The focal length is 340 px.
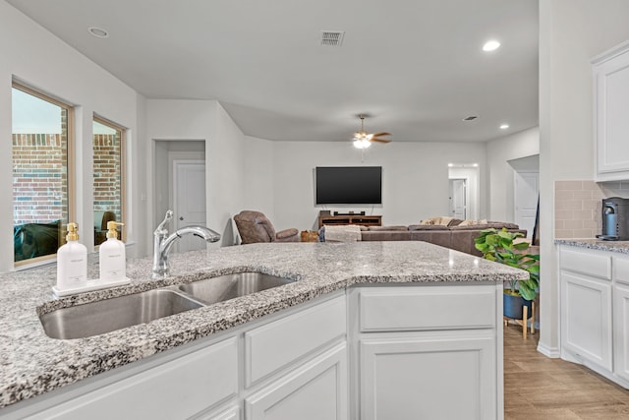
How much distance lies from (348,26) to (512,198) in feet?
21.6

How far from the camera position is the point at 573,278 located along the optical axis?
2385 mm

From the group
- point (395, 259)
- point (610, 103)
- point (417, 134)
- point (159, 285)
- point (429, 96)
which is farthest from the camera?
point (417, 134)

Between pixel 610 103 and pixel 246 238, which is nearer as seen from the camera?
pixel 610 103

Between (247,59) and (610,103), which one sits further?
(247,59)

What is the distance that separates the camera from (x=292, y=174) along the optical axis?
845 centimetres

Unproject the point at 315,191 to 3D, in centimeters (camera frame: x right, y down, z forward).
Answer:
(4, -46, 846)

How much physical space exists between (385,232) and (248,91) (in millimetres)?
2727

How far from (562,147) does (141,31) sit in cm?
370

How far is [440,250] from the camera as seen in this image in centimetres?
201

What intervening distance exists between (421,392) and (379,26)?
2923 millimetres

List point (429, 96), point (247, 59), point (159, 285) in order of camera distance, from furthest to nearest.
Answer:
point (429, 96), point (247, 59), point (159, 285)

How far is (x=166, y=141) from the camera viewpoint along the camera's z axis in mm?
5758

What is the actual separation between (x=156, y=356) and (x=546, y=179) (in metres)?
2.85

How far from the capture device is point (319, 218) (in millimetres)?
8273

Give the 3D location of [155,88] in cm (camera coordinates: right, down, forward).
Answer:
(-216, -166, 469)

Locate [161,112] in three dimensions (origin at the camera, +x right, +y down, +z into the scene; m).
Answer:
(-2.31, -1.47, 5.21)

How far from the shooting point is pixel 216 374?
0.85 metres

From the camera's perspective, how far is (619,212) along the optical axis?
2420 millimetres

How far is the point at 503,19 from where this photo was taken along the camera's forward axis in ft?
9.80

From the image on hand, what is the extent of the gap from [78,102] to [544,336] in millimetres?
4870

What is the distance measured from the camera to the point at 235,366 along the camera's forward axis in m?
0.90
